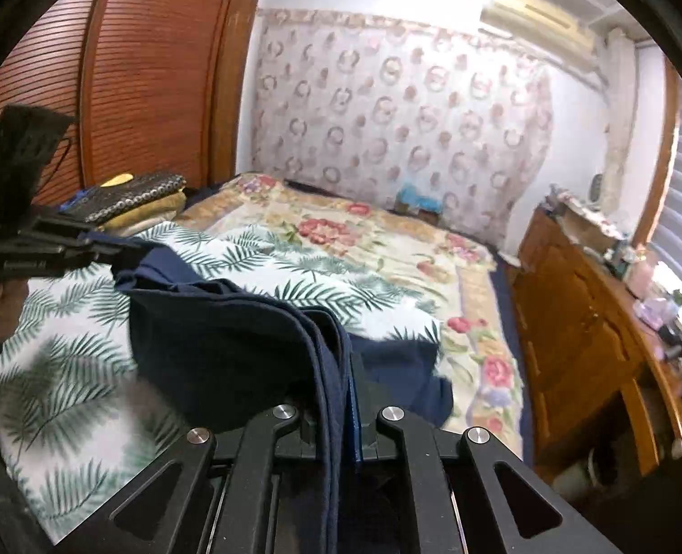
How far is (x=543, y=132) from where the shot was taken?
136.8 cm

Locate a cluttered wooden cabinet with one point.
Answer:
(581, 337)

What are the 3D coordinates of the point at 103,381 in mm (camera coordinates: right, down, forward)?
(-239, 104, 189)

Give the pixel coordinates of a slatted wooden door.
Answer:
[152, 76]

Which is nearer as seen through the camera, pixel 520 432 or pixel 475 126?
pixel 520 432

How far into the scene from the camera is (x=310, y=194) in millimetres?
1439

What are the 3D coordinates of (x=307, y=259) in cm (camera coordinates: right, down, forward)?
(-11.2, -5.9, 92.3)

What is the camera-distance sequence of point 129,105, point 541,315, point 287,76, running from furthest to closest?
point 287,76 > point 541,315 > point 129,105

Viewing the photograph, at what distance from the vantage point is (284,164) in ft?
7.019

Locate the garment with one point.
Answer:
(234, 342)

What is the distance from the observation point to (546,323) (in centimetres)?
121.2

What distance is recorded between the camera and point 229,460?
0.060 metres

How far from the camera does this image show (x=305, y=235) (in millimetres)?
1069

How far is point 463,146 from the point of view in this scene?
5.457ft

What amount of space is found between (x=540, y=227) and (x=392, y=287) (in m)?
1.468

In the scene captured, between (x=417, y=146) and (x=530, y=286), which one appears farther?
(x=417, y=146)

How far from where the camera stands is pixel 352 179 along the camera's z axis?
2.044 m

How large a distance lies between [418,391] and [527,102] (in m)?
2.088

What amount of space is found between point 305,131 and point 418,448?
2.243 meters

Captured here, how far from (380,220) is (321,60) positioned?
1.415 meters
